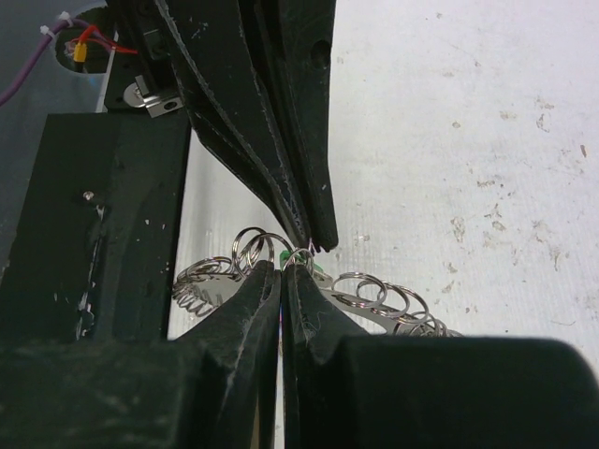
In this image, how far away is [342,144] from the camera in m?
0.361

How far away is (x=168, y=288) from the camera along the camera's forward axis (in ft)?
1.027

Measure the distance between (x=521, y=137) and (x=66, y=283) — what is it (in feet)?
1.323

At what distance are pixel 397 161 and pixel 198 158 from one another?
6.84 inches

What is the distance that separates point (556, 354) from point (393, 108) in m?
0.367

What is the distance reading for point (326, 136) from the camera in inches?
5.84

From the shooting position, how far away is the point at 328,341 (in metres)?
0.078

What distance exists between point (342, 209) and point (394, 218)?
4.3 centimetres

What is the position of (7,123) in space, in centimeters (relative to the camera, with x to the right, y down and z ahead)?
(-27.6, -9.6, 37.3)

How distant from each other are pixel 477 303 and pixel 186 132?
283mm

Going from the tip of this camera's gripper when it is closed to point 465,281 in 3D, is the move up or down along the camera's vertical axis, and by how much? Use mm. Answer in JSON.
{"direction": "down", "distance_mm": 25}

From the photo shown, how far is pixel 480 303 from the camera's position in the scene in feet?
1.006

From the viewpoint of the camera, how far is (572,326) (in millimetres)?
300

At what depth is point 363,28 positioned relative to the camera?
0.415 meters

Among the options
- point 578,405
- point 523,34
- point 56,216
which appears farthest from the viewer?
point 523,34

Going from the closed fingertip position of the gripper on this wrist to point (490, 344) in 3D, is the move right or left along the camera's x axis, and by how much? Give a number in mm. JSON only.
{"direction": "right", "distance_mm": 23}

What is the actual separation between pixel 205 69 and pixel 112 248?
24.8 centimetres

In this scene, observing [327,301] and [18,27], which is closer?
[327,301]

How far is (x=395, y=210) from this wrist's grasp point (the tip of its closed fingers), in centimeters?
20.8

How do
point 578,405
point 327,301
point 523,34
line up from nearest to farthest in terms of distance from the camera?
point 578,405 → point 327,301 → point 523,34

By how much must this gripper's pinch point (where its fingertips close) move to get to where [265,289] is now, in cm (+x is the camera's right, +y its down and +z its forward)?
(-0.3, 0.1, -3.1)

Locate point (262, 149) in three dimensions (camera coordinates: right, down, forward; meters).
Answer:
(-0.013, -0.026, 0.140)

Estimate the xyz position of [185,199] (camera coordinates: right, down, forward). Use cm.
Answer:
(-9.6, -2.1, 34.1)

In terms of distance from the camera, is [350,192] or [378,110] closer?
[350,192]

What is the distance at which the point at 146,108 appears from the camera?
37.2 centimetres

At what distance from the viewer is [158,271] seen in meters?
0.318

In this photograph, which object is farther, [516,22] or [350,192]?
[516,22]
